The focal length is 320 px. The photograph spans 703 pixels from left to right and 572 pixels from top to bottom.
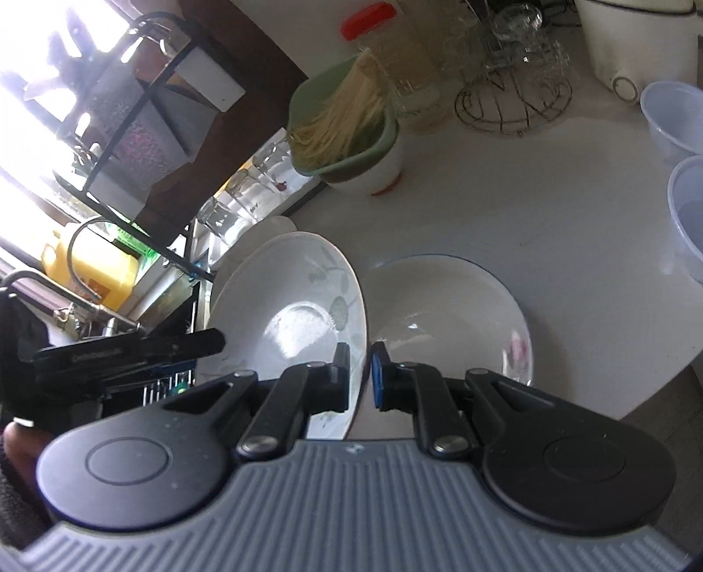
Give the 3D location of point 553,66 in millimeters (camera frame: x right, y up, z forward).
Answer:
(210, 218, 249)

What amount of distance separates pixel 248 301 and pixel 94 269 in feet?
2.341

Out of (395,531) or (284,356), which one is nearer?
(395,531)

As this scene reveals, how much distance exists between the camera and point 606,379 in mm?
175

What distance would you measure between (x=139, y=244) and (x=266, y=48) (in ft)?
1.782

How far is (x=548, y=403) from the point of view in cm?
6.5

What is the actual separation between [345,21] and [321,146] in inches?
9.91

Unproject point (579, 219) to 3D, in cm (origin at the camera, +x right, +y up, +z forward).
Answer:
(20.3, 4.7, 24.3)

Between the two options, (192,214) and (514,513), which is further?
(192,214)

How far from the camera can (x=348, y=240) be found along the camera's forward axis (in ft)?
1.303

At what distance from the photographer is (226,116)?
16.22 inches

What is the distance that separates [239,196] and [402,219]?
0.972ft

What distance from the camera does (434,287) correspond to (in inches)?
10.67

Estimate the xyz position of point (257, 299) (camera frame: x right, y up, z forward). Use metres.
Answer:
(-0.068, -0.020, 0.215)

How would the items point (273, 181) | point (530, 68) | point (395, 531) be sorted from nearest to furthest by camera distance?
1. point (395, 531)
2. point (530, 68)
3. point (273, 181)

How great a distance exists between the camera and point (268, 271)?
0.210 meters

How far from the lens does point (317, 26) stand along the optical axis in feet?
1.341

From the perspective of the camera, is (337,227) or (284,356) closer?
(284,356)

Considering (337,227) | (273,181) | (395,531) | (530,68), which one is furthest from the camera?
(273,181)

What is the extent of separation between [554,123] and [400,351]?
12.30 inches

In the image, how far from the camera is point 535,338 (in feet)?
0.733

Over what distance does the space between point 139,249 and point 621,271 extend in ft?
2.902

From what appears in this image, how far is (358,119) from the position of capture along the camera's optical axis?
310 millimetres
